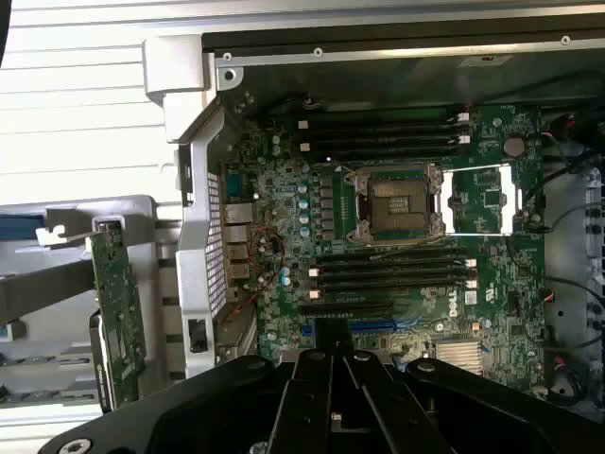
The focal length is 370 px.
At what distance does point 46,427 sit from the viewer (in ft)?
1.268

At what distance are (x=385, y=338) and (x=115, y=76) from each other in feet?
1.225

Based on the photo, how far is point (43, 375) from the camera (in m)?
0.374

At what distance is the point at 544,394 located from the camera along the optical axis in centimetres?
37.0

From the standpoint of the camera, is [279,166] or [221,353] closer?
[221,353]

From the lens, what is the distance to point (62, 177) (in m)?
0.377

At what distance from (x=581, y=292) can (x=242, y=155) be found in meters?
0.369

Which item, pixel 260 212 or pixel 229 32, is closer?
pixel 229 32

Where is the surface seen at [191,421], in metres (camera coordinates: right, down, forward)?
(-0.026, 0.045, 0.087)

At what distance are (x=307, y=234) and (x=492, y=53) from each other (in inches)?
8.10

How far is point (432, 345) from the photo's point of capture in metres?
0.364

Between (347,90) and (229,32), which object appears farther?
(347,90)

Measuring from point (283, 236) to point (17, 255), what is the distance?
27.0cm

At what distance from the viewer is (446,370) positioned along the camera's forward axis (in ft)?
0.342

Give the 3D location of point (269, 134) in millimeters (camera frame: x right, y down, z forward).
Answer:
(-30, -91, 353)

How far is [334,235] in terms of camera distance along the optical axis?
0.356 m

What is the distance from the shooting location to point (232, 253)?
0.342m

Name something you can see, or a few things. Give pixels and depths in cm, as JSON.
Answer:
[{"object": "motherboard", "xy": [397, 274], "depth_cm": 35.8}]
